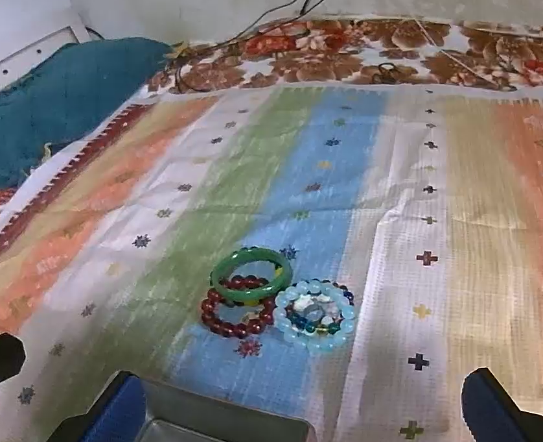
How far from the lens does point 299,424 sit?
7.63 inches

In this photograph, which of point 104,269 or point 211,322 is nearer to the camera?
point 211,322

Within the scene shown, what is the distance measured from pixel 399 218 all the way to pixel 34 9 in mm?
1306

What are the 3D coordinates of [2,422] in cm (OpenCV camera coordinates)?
(-26.3, 17.8, 27.8)

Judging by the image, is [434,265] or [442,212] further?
[442,212]

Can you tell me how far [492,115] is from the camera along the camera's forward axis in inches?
22.73

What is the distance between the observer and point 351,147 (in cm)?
54.9

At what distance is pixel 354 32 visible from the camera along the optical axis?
0.908m

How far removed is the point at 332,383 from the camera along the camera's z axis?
27.7 centimetres

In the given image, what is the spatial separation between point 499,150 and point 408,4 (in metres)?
0.571

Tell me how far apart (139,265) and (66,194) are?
30.7cm

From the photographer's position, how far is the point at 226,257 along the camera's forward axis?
16.35 inches

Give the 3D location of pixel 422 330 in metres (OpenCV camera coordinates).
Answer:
(0.122, 0.087, 0.297)

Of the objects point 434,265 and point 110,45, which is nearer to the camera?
point 434,265

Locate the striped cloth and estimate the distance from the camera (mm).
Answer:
(538,234), 346 mm

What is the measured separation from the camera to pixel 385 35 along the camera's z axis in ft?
2.848

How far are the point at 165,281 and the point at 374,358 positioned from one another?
9.05 inches

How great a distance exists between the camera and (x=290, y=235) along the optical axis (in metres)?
0.426
